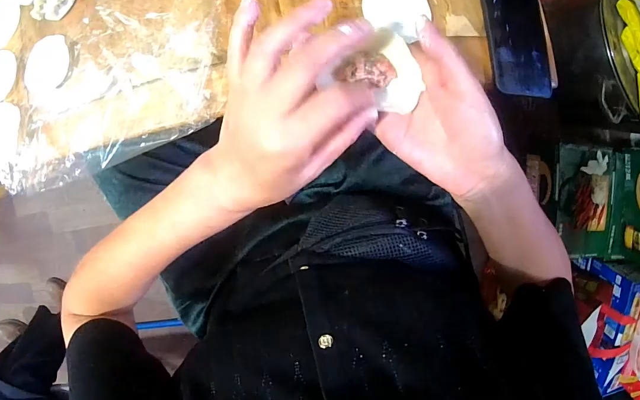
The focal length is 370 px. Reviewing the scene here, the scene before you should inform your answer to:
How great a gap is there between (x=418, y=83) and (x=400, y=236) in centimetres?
17.2

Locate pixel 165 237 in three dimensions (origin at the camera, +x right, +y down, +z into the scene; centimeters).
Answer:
(-12.4, 2.9, 27.5)

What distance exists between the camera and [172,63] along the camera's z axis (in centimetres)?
32.9

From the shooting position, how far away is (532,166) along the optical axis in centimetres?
86.6

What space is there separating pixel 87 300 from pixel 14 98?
288mm

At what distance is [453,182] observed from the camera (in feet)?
0.849

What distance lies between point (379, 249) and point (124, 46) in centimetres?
34.2

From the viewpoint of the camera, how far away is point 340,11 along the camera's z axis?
327mm

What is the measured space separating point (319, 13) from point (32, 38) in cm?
38.4

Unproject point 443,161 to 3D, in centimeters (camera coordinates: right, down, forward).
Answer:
(9.1, -2.9, 25.5)

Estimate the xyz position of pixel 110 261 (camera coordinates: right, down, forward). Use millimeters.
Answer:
(-186, 54, 286)

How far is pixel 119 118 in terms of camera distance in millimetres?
338

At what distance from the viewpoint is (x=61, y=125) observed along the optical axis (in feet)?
1.109

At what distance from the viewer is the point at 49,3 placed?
0.978 feet

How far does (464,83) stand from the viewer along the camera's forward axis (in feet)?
0.684

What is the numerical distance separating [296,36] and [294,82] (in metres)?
0.027

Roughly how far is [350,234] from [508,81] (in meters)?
0.234

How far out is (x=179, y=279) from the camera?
468 mm
